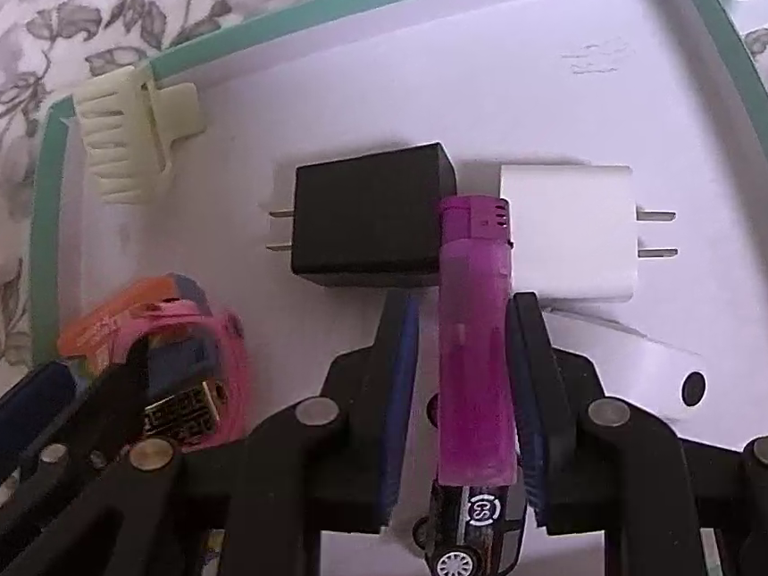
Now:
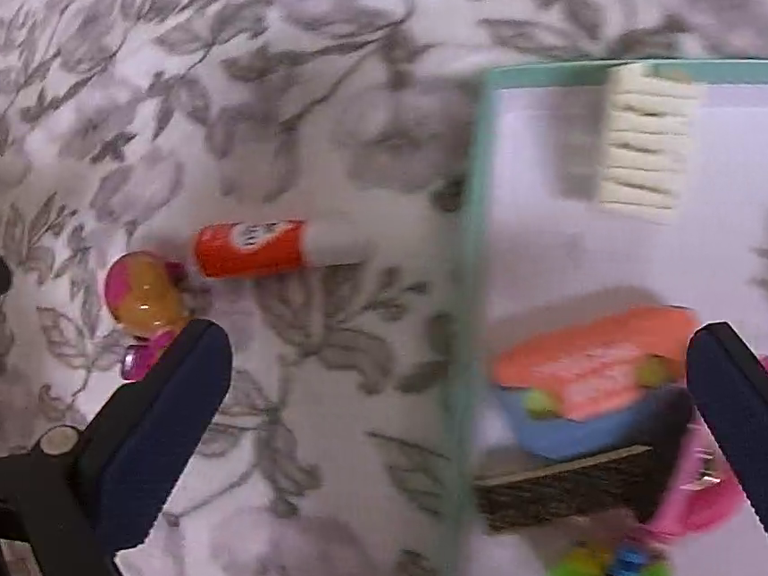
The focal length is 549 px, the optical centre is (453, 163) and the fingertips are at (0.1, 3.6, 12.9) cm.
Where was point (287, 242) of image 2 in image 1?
out of view
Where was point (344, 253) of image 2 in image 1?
[2, 274]
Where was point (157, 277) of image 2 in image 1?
out of view
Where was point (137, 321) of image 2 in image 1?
out of view
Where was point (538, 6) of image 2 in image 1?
[125, 31]
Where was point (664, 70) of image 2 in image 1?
[157, 65]
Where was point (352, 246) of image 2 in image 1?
[5, 267]
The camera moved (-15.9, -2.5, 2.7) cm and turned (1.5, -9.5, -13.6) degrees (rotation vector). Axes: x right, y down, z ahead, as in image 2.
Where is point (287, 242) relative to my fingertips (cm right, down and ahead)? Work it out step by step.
Same point in image 1: out of view, so can't triangulate
Estimated depth ≈ 21.0 cm
Right of the camera ≈ -6.6 cm
Down from the camera ≈ 3.1 cm
Offset = (right, down, depth) − fingertips = (-6.6, 3.1, 21.0) − (0.1, 3.6, 12.9) = (-6.7, -0.5, 8.1) cm
Is that point where the fingertips would close? no
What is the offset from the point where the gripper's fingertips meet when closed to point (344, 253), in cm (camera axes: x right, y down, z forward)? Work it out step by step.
Same point in image 1: (2, 274)
Lens distortion: too large to triangulate
Estimated depth ≈ 21.5 cm
Right of the camera ≈ -4.4 cm
Down from the camera ≈ 3.6 cm
Offset = (right, down, depth) − fingertips = (-4.4, 3.6, 21.5) − (0.1, 3.6, 12.9) = (-4.5, 0.0, 8.6) cm
Is that point where the fingertips would close? no
